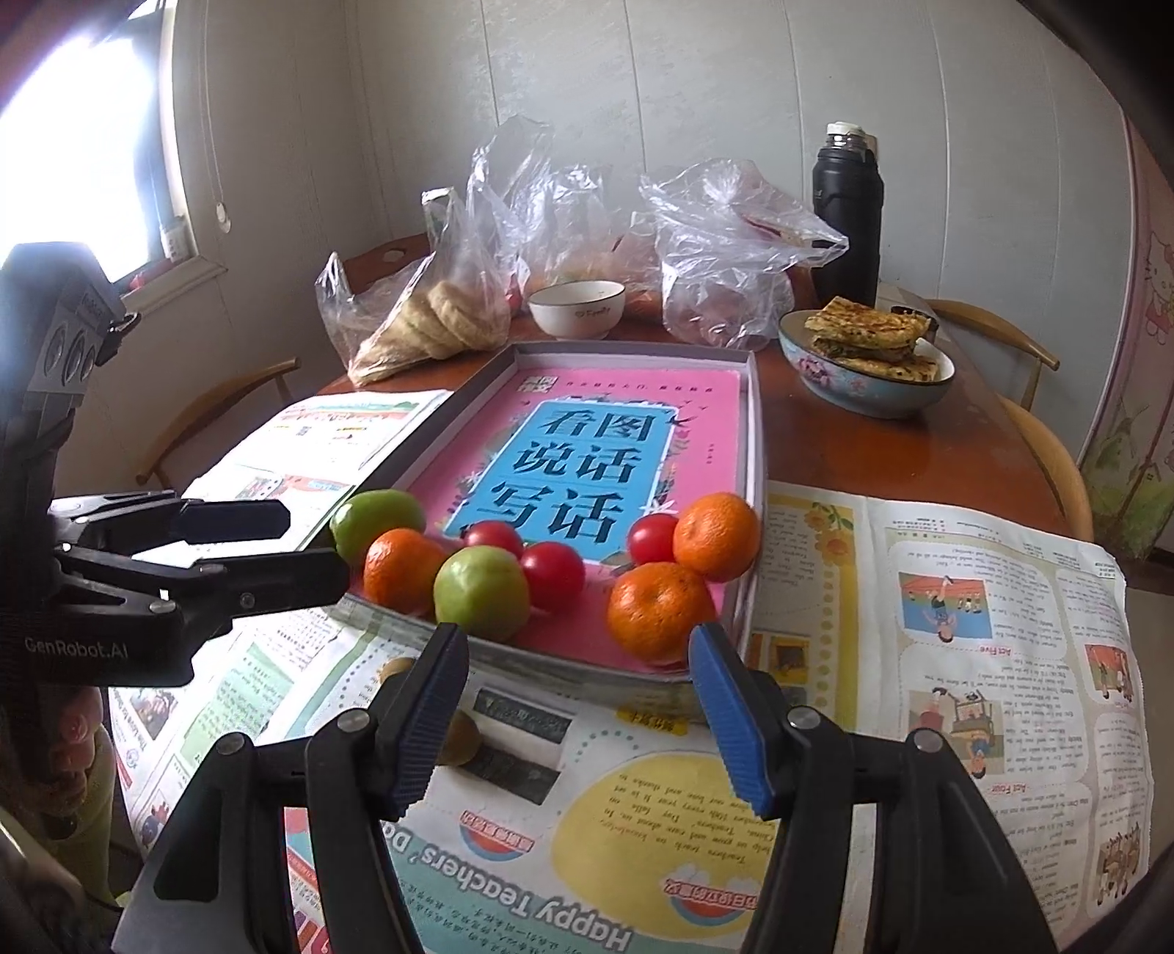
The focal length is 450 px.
Between the green fruit @ (478, 591) and the orange @ (658, 604), which would min() with key set to pixel x return, the orange @ (658, 604) or the green fruit @ (478, 591)?
Answer:
the green fruit
For someone standing across from the camera and looking straight back at it, is the green fruit @ (478, 591) to the right or left of the orange @ (658, 604)?
Answer:
right
